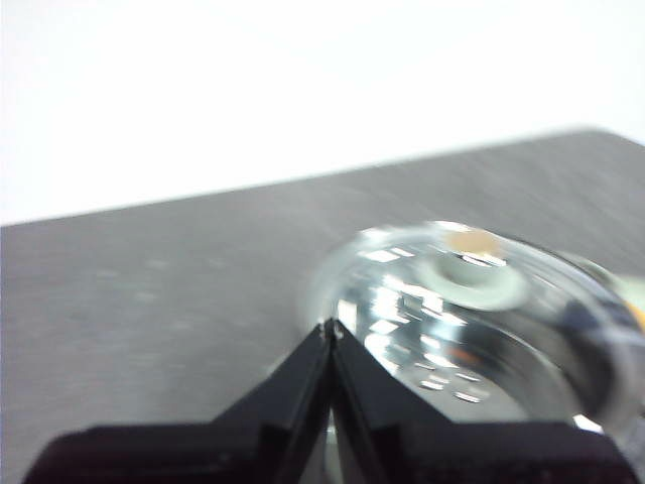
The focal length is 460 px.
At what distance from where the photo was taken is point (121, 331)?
1.720 feet

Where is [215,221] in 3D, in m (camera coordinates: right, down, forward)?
(-0.181, -0.034, 0.723)

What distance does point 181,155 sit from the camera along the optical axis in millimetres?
773

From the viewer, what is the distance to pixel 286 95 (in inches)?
30.82

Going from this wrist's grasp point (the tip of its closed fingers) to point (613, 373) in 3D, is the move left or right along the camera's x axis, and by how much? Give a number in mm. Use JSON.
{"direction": "right", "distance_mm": 199}

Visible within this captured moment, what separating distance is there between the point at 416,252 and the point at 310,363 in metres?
0.325

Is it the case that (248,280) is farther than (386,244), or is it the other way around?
(248,280)

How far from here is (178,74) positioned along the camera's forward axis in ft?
2.324

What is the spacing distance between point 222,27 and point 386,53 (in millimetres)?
284

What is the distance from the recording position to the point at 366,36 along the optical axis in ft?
2.550

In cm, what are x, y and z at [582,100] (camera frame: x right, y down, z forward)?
(54.2, -30.6, 98.9)

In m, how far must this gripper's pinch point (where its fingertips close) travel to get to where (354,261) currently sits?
0.268

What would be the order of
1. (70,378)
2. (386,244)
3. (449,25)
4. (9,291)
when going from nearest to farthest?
(386,244), (70,378), (9,291), (449,25)

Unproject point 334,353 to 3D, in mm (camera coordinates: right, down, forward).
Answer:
(1, 26, 108)

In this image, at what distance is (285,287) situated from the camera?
582mm

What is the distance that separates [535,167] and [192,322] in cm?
65.8

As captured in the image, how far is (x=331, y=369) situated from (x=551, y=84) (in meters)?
1.017

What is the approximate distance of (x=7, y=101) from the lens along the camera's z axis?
651 mm

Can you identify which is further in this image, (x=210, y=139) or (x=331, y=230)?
(x=210, y=139)

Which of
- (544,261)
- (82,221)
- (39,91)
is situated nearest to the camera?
(544,261)

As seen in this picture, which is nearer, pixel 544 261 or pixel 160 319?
pixel 544 261

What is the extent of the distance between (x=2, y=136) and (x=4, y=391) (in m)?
0.403

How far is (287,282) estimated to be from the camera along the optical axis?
589 mm

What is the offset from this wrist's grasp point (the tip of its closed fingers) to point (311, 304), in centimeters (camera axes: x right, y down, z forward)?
(-1.4, 2.0, 21.6)

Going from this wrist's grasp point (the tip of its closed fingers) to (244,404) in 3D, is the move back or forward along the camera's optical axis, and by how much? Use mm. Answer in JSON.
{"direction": "back", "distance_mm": 47}

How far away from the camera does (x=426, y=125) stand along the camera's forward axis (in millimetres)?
906

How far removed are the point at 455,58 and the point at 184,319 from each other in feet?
2.193
